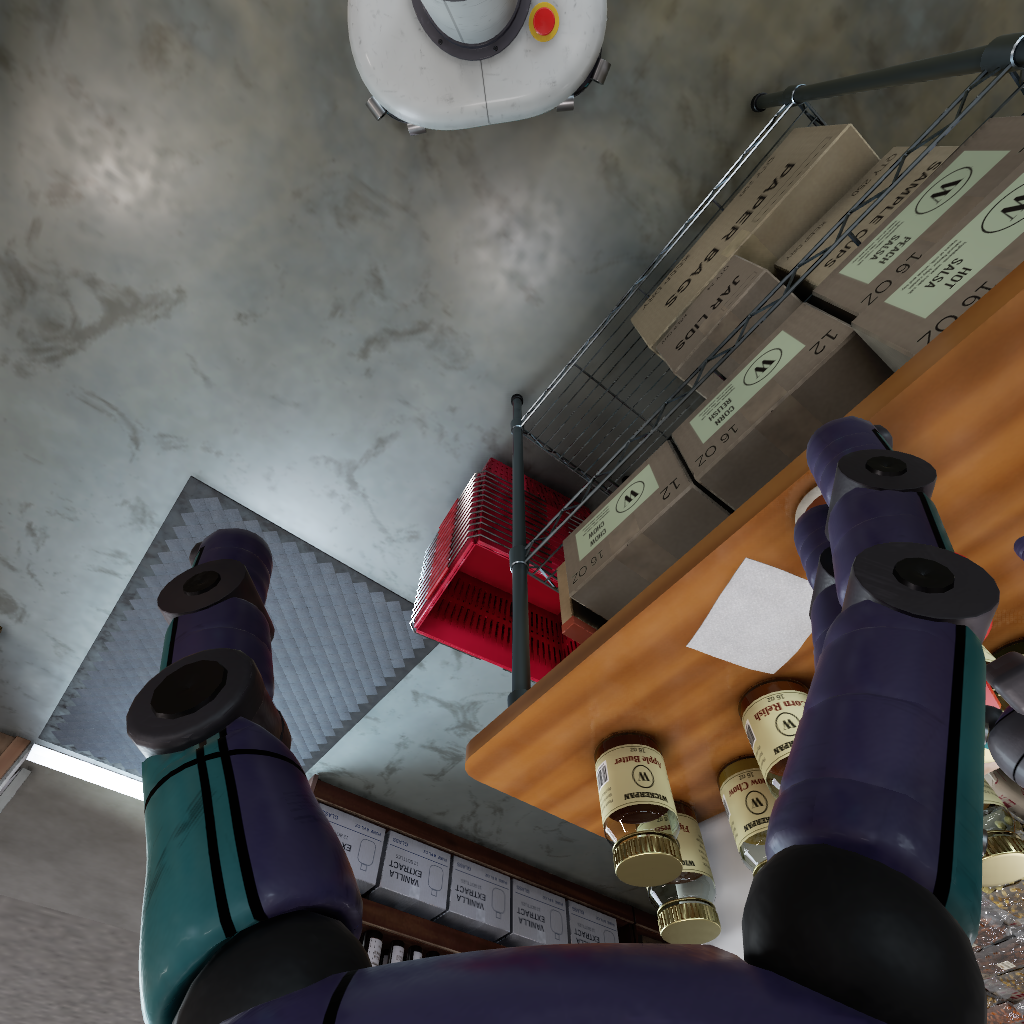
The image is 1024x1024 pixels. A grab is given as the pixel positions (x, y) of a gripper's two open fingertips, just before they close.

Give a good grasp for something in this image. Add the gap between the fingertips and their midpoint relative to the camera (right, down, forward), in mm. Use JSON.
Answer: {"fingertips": [[586, 788], [674, 772]], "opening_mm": 88, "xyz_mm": [117, 266, 568]}

